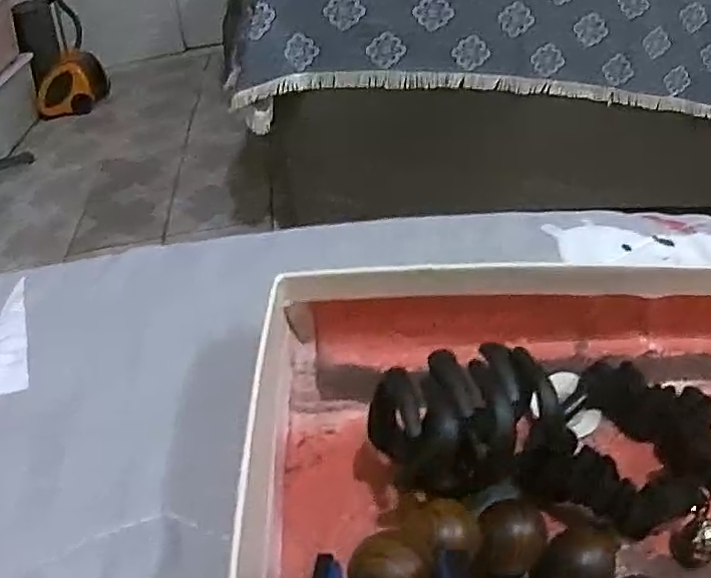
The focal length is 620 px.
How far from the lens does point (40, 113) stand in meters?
2.62

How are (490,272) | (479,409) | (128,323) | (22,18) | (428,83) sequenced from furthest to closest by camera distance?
(22,18) → (428,83) → (128,323) → (490,272) → (479,409)

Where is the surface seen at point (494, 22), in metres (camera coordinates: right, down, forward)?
(0.284, -0.580, 1.216)

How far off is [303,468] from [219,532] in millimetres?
33

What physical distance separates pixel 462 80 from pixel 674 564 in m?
1.27

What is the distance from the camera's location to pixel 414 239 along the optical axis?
269 mm

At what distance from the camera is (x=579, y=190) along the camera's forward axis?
4.977 ft

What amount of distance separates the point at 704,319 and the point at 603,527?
0.337 feet

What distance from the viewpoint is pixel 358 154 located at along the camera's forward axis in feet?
4.57

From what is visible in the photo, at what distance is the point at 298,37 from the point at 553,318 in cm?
112.1

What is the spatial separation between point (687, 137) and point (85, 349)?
1.60 metres

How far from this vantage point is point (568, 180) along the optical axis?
1.50 meters

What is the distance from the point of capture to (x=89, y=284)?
25.8 cm

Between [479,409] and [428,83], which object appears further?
[428,83]

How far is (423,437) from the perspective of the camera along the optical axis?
14.8cm

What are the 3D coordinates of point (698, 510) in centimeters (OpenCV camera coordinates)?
(9.6, 5.8, 14.5)

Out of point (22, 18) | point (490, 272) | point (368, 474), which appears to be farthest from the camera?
point (22, 18)

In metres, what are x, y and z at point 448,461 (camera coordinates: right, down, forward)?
(0.023, 0.043, 0.149)

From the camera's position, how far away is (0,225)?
1880 millimetres

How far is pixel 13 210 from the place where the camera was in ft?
6.39

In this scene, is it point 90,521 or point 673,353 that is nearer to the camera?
point 90,521

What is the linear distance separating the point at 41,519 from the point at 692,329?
240mm
